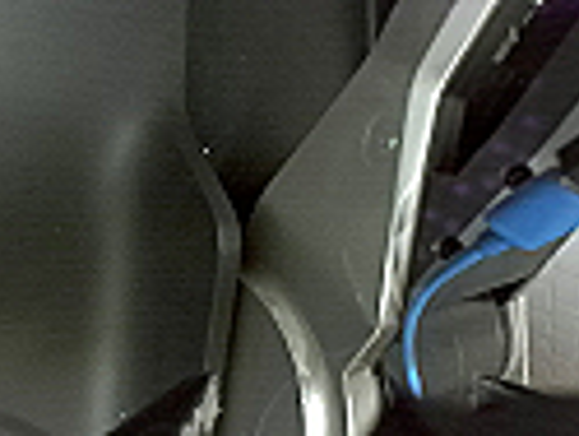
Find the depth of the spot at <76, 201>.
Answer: 0.160 m
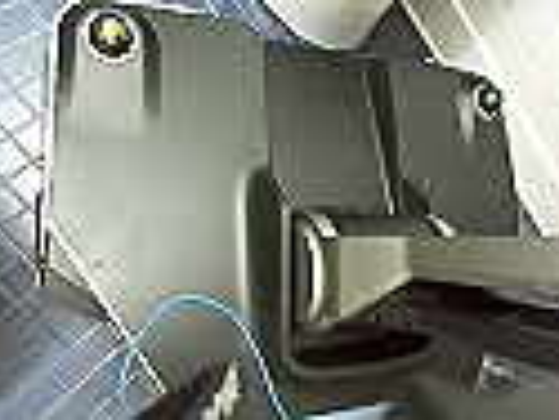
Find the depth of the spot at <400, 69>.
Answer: 0.563 m
